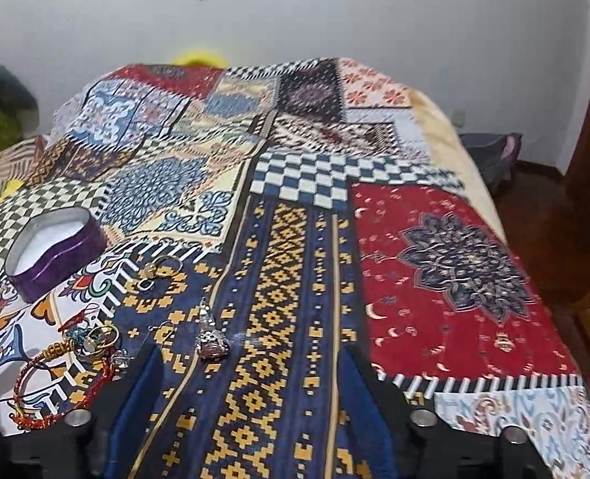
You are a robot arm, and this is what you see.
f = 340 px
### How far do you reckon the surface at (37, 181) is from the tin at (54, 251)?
0.298 m.

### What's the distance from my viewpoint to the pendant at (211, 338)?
0.153 m.

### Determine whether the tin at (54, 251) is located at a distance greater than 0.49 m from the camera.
No.

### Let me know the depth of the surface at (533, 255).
1.172 m.

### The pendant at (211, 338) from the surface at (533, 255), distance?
1.477 m.

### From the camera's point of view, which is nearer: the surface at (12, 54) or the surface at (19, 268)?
The surface at (19, 268).

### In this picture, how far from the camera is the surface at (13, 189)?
0.476 m.

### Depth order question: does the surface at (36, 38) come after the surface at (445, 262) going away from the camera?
Yes.

